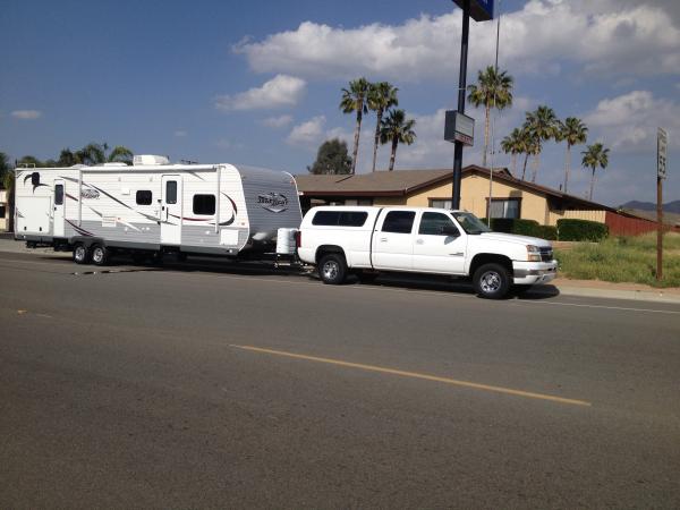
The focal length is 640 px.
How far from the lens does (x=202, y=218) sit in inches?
718

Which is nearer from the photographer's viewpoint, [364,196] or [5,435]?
[5,435]

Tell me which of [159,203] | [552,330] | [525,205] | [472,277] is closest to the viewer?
[552,330]

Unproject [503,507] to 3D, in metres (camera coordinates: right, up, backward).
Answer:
(0.96, -1.48, -3.76)

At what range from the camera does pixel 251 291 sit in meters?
13.9

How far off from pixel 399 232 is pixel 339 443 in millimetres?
10830

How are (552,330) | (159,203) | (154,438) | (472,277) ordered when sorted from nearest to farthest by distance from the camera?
(154,438)
(552,330)
(472,277)
(159,203)

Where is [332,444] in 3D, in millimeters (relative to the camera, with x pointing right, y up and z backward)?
(-54, -1395, -4691)

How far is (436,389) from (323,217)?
1085 centimetres

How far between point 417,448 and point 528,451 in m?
0.80

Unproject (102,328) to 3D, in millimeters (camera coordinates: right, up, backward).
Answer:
(-3371, -1038, -9062)

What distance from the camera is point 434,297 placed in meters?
13.8

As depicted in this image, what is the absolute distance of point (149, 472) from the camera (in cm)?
420

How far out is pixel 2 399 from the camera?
570 cm

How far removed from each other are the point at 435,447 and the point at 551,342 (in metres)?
4.59

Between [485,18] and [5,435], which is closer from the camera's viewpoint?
[5,435]

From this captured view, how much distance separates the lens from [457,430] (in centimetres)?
504

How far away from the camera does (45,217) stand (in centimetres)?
2130

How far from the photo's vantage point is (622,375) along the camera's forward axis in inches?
273

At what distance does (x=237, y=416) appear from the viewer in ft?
17.4

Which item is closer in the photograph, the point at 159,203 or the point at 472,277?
the point at 472,277

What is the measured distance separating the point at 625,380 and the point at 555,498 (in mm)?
3337

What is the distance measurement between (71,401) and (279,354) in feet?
8.33
